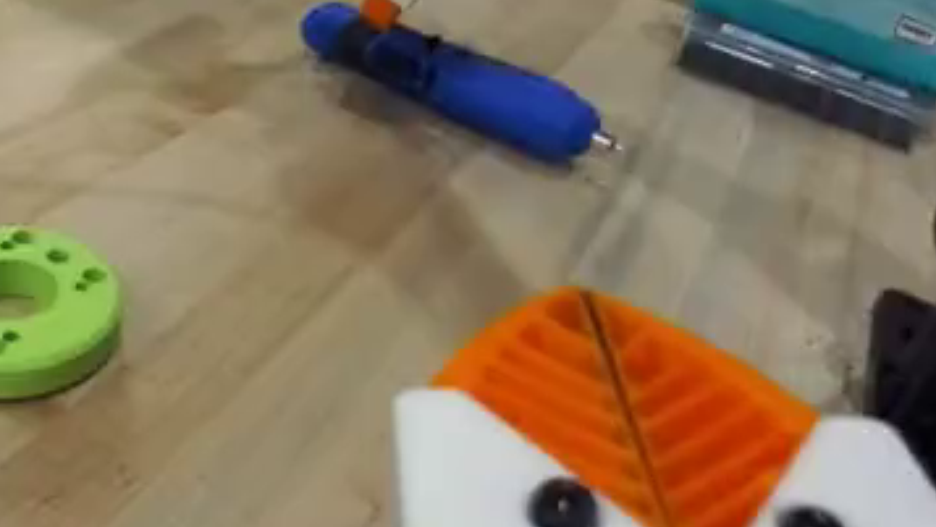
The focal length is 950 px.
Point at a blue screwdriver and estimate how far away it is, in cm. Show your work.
Position in the image: (507, 103)
Edge pixels: (307, 15), (612, 148)
Size in the image = sqrt((612 - 307)^2 + (148 - 15)^2) = 333 px
True size ≈ 22.0 cm
Distance = focal length * true size / size in the image = 950 * 22.0 / 333 = 62.8 cm
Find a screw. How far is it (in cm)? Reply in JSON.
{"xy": [559, 507], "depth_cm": 11.0}
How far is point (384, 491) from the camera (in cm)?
36.6
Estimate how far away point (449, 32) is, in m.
0.739
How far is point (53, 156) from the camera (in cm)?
49.8
